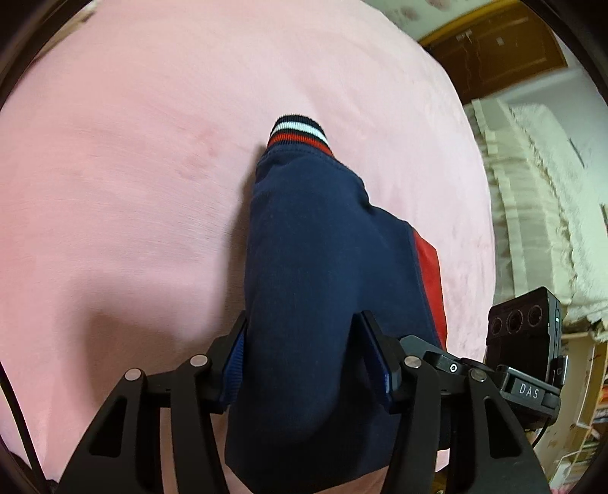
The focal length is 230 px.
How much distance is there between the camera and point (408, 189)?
276mm

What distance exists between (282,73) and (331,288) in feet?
0.814

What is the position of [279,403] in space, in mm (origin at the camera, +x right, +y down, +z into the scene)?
(-10, 59, 81)

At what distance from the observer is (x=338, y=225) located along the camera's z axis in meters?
0.122

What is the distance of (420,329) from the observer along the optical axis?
0.134 metres

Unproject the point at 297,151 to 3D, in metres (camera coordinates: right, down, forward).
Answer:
(-0.003, -0.067, 0.138)

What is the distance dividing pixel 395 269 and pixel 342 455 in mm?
116

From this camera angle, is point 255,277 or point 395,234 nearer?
point 255,277

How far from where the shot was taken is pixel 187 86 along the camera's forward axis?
0.495 ft

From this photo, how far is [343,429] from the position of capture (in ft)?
0.272

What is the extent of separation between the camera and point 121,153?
0.121 m

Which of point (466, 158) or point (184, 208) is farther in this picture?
point (466, 158)

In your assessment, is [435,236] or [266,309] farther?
[435,236]

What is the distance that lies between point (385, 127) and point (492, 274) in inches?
17.46

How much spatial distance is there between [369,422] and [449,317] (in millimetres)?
272

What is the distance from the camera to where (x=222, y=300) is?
5.81 inches

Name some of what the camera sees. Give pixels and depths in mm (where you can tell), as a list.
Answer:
- red panel [429, 273]
- pink bed [159, 159]: 137 mm
- striped cuff [298, 132]: 147 mm
- folded garment [315, 266]: 106 mm

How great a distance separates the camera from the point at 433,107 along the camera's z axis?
43.2 cm
